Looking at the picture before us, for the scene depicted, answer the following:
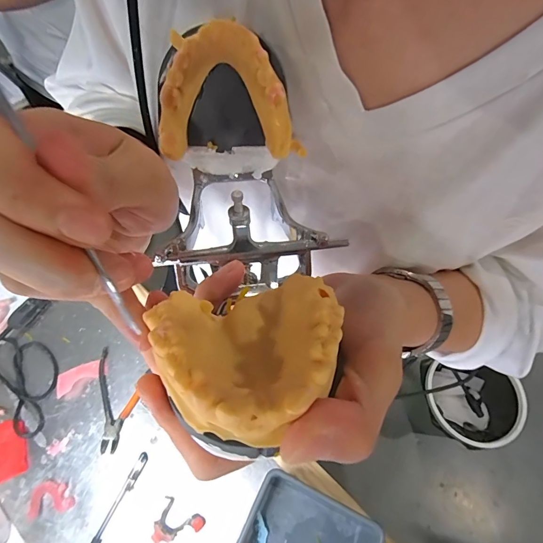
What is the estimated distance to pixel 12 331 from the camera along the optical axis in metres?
0.60

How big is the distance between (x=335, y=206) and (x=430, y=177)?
0.187 ft

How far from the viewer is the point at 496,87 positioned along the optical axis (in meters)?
0.18

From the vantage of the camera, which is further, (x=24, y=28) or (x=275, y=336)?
(x=24, y=28)

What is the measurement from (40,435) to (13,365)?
120 millimetres

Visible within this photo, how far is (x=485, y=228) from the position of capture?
0.755 ft

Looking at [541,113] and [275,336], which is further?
[541,113]

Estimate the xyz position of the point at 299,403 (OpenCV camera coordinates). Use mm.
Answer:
(9, 40, 113)

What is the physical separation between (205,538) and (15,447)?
296mm

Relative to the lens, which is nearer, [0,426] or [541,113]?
[541,113]

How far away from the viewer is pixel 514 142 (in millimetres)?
181

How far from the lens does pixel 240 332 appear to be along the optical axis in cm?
14.7

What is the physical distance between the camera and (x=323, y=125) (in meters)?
0.21

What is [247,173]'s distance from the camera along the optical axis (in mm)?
235

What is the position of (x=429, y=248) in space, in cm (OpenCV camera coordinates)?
(9.7, -1.4, 22.9)

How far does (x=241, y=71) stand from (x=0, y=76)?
1213mm

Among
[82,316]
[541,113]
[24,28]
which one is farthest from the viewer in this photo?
[24,28]

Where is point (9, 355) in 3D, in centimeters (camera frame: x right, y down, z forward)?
(-41.2, 13.3, 58.7)

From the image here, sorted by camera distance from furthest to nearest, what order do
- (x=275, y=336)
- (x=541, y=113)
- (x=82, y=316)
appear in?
(x=82, y=316), (x=541, y=113), (x=275, y=336)

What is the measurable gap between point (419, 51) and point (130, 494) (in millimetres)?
585

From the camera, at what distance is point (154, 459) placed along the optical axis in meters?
0.53

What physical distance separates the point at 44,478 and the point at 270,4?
24.19 inches

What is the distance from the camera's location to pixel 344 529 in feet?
1.65
